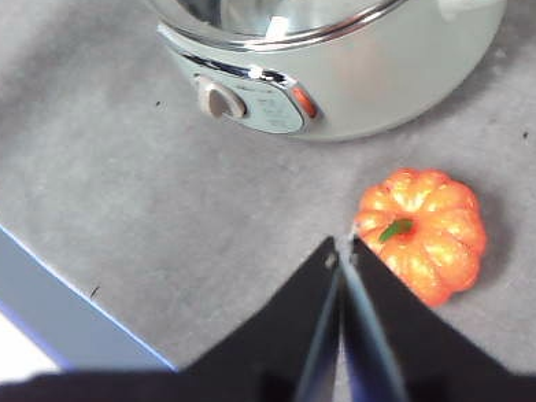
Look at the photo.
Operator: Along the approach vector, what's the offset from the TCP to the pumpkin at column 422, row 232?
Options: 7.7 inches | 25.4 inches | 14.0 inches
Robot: 7.7 inches
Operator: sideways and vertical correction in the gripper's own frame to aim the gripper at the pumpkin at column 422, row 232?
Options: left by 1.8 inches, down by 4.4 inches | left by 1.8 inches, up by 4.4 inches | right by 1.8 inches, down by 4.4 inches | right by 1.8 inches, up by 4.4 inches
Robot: right by 1.8 inches, down by 4.4 inches
